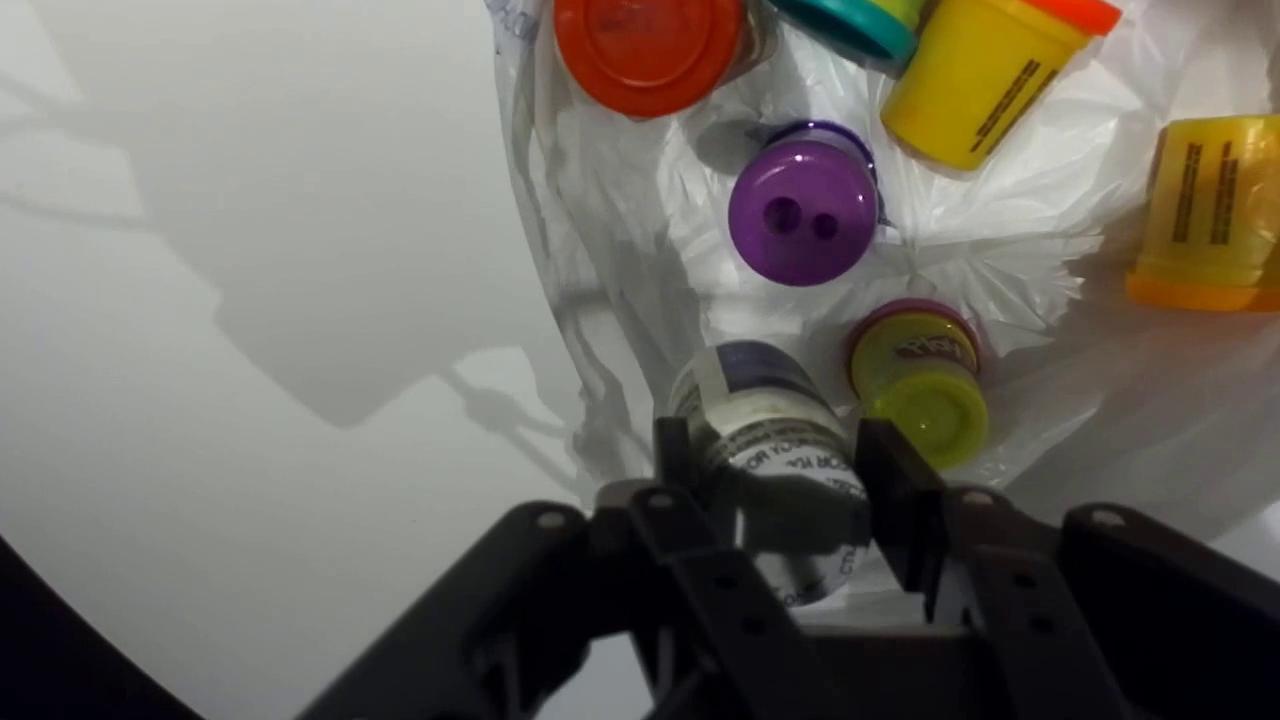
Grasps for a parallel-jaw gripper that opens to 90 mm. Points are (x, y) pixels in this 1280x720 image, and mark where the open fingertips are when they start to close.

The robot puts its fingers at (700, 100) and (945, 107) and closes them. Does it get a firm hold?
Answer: No

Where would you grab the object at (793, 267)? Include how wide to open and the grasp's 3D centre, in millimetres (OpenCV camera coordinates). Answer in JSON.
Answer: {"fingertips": [[714, 287], [906, 98]], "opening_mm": 87, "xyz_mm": [54, -56, 248]}

